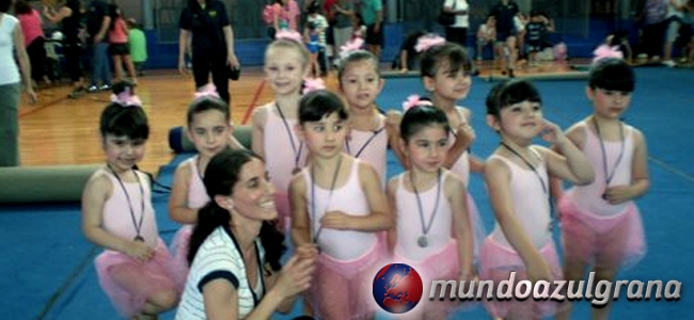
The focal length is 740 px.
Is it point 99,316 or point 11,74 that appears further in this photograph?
point 11,74

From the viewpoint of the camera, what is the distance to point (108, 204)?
3023 mm

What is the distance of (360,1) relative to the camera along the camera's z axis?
16.3m

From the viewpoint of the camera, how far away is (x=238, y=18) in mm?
17688

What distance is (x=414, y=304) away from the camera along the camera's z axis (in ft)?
9.41

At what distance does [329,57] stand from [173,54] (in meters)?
4.27

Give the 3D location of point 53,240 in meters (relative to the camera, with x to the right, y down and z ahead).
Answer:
(-1.88, 0.52, 4.73)

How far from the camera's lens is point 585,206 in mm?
3158

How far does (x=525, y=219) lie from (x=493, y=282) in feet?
0.89

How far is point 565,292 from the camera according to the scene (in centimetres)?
292

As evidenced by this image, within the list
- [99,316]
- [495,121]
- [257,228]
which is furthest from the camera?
[99,316]

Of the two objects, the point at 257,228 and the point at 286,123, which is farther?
the point at 286,123

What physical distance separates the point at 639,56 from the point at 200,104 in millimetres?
14438

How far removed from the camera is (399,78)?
13.7 metres

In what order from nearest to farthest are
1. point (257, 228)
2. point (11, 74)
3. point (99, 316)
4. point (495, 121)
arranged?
point (257, 228), point (495, 121), point (99, 316), point (11, 74)

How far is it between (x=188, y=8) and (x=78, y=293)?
166 inches

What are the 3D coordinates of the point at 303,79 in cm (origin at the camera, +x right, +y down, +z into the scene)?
(-20, -38, 347)

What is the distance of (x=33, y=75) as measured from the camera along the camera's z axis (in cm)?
1315

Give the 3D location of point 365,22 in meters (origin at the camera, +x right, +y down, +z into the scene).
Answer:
(0.37, -2.72, 14.66)

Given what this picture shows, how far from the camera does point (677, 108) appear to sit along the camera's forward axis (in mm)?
9219

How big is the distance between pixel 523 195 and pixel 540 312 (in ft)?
1.50

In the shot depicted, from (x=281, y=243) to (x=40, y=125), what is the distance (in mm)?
7307

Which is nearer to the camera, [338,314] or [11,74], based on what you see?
[338,314]
